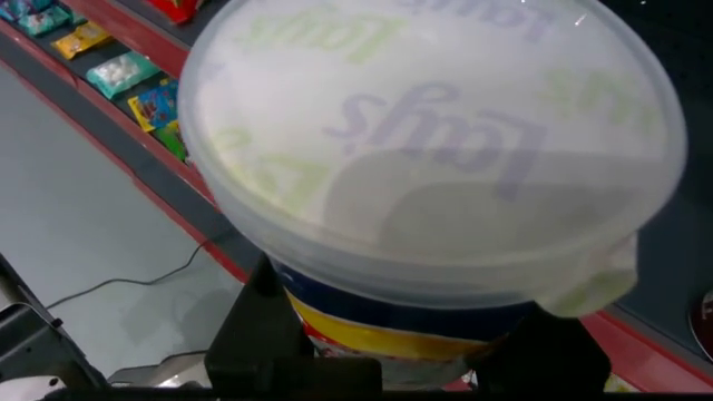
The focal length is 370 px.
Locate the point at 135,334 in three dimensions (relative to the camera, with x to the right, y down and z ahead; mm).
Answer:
(-688, 413, 1149)

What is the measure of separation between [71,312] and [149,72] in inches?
32.05

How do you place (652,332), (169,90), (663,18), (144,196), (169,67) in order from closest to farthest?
(652,332), (663,18), (169,67), (169,90), (144,196)

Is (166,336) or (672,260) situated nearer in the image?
(672,260)

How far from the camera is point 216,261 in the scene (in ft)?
3.998

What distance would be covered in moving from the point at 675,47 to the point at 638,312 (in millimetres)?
298

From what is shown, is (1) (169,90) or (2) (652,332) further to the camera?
(1) (169,90)

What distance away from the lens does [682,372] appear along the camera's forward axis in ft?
0.800

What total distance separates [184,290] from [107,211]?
1.439 ft

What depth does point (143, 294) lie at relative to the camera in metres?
1.200

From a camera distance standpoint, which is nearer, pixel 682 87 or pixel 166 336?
pixel 682 87

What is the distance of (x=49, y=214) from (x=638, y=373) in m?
1.685

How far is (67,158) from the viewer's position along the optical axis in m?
1.422

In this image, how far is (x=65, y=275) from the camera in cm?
122.9

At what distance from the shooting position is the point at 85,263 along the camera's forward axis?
1.247 meters

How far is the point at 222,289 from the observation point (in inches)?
46.94

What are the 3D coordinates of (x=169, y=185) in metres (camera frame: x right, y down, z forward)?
(-0.646, -0.060, 1.279)

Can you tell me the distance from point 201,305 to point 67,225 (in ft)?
1.968

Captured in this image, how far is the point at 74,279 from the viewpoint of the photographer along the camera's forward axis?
122.5cm

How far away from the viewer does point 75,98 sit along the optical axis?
4.847 ft

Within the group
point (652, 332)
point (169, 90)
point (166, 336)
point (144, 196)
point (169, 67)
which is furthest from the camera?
point (144, 196)

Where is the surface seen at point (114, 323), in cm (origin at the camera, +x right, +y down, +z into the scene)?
(-76.4, 38.3, 116.3)

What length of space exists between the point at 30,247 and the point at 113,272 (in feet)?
1.062
